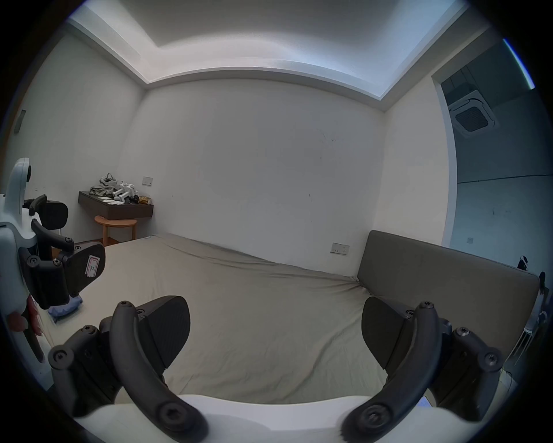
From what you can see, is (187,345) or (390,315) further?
(187,345)

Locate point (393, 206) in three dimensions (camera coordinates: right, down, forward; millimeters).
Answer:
(995, -131, 1154)

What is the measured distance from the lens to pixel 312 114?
1379 mm

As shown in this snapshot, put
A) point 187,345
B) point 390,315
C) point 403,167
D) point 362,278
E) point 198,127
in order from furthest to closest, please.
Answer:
point 198,127 → point 362,278 → point 403,167 → point 187,345 → point 390,315

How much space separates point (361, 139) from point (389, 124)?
406 millimetres

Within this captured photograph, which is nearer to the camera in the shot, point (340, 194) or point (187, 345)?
point (187, 345)

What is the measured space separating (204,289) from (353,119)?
76.53 inches

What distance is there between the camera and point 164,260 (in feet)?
2.977

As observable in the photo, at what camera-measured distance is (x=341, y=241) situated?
1.459 metres

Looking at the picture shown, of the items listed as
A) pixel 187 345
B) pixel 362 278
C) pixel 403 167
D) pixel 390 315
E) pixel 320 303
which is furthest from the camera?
pixel 362 278

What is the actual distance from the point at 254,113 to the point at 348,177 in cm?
112.0

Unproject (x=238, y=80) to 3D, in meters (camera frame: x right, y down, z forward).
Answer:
(-0.435, -1.590, 1.365)

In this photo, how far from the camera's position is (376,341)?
0.211 ft

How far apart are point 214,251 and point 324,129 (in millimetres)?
1530

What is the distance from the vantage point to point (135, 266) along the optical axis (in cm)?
69.6

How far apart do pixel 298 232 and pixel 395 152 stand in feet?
3.989

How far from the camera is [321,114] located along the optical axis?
137.5cm

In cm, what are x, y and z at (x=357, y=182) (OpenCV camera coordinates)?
(77.1, -38.0, 141.7)

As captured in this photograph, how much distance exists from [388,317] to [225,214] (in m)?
1.514

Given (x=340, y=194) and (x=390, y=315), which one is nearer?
(x=390, y=315)

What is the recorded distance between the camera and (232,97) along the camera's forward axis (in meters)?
1.384

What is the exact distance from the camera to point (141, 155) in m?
1.447

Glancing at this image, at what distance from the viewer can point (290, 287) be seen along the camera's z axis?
104.4 centimetres
